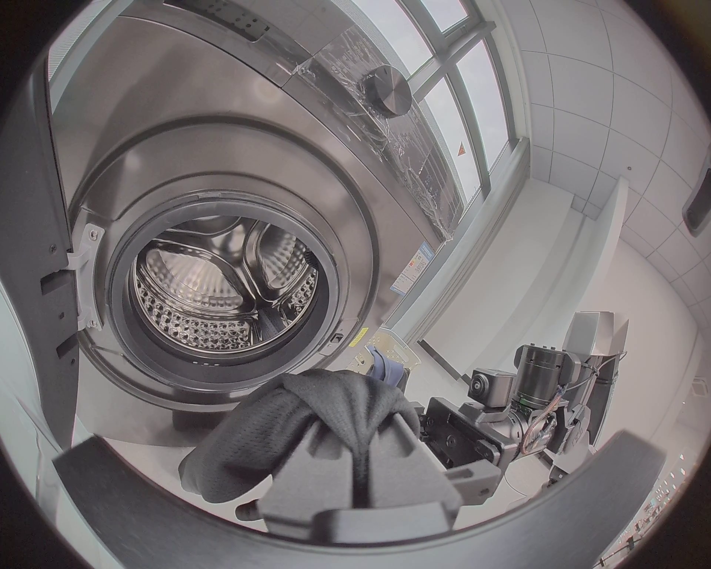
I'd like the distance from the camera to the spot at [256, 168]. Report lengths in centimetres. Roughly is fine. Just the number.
15

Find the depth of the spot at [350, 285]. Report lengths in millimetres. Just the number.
307

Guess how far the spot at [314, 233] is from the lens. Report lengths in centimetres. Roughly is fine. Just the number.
22

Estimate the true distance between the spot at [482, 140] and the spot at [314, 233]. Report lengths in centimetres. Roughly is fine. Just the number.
202

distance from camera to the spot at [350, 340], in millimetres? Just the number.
379

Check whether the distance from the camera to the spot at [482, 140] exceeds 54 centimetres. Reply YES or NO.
YES

